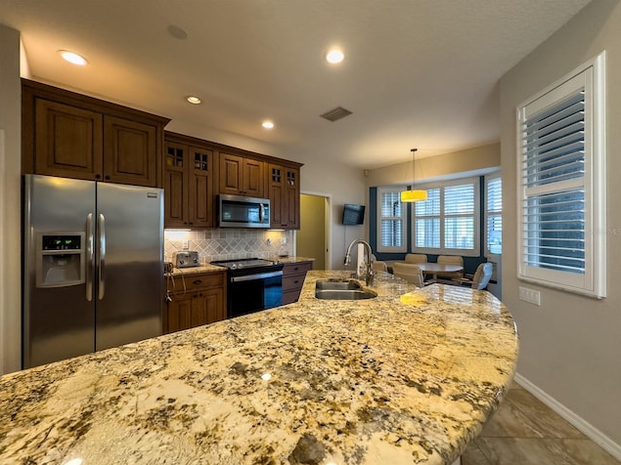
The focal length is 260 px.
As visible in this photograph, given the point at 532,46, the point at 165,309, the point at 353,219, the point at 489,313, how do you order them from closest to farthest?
the point at 489,313
the point at 532,46
the point at 165,309
the point at 353,219

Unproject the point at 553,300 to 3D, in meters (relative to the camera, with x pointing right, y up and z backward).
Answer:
(1.82, -0.51, -1.93)

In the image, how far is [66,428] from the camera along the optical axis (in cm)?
53

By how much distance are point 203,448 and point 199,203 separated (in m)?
3.08

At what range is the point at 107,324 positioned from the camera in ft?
7.09

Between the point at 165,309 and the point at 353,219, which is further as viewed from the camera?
the point at 353,219

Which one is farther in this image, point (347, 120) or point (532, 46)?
point (347, 120)

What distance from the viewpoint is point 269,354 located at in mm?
854

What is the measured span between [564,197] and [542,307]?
2.79ft

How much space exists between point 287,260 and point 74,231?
98.6 inches

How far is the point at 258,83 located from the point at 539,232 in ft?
9.17

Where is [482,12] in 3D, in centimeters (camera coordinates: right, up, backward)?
(114, 146, -170)

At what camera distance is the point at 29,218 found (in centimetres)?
185

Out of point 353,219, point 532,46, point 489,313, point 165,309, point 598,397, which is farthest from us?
point 353,219

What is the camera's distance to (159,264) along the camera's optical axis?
7.96 ft

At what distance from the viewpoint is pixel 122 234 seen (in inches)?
87.3

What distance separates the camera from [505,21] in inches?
69.6

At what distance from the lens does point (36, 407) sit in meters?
0.59

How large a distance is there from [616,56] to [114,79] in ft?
12.6

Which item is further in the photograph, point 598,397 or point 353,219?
point 353,219

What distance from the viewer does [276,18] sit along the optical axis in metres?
1.75

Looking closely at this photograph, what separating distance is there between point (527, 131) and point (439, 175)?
2857mm

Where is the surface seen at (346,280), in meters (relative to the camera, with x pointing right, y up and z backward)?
(0.30, -0.41, -2.18)
